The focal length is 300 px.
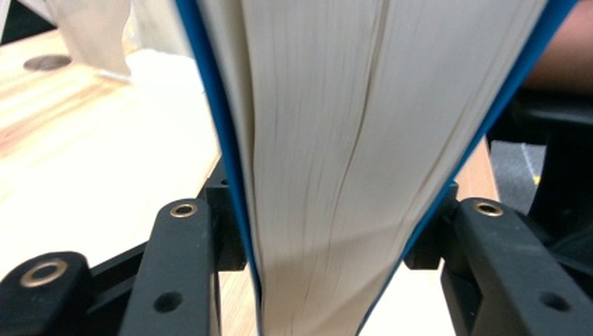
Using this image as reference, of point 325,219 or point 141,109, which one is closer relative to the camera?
point 325,219

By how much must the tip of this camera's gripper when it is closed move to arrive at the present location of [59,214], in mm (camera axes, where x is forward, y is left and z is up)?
(93, 171, -30)

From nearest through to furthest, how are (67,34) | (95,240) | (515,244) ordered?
1. (515,244)
2. (95,240)
3. (67,34)

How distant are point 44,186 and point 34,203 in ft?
0.054

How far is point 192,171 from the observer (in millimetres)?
247

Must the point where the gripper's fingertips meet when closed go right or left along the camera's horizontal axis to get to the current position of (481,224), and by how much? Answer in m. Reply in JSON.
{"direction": "right", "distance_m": 0.032}

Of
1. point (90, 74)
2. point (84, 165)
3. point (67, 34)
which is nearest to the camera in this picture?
point (84, 165)

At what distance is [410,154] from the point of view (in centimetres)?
5.8

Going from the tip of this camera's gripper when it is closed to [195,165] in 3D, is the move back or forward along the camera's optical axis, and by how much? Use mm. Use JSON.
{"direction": "forward", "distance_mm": 142}

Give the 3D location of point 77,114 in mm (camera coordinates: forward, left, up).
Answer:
(294, 214, 53)

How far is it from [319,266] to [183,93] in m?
0.312

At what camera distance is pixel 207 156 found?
26.3 cm

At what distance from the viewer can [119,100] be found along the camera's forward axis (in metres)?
0.318

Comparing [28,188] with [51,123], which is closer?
[28,188]

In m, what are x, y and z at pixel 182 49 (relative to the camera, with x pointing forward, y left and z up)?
(0.397, 0.150, 0.156)

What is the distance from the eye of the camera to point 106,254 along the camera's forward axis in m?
0.187

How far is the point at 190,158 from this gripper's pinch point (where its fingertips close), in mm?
178

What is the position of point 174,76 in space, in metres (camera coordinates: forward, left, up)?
(0.367, 0.149, 0.112)

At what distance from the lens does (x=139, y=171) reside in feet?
0.794

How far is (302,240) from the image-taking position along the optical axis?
72 millimetres

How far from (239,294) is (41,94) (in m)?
0.309

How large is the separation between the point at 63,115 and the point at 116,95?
0.053 m

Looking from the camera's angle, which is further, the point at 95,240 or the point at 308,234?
the point at 95,240

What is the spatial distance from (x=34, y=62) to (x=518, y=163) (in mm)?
1722

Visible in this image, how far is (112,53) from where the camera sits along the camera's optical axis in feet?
1.077

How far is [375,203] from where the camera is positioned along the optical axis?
66mm

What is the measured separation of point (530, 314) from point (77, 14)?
0.412m
